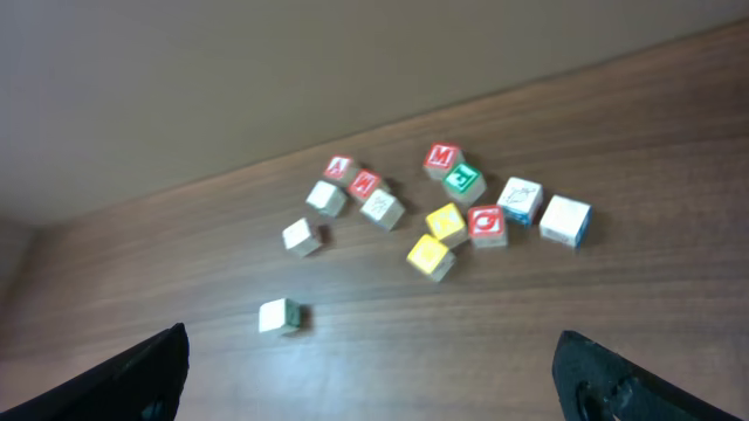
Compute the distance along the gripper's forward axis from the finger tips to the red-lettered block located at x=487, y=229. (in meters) Around 0.238 m to go.
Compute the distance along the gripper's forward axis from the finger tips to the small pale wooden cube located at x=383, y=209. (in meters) Around 0.298 m to go.
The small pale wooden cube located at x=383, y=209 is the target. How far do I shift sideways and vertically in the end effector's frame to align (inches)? Shift 0.4 in to the right and 3.9 in down.
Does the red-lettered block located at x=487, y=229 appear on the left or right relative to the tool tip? My answer: right.
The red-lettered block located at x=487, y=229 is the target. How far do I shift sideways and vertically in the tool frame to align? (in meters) The in-plane displacement from the gripper axis to the red-lettered block located at x=487, y=229 amounts to 0.105 m to the right and 0.090 m down.
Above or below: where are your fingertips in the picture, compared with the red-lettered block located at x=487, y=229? In the picture, the fingertips are below the red-lettered block located at x=487, y=229.
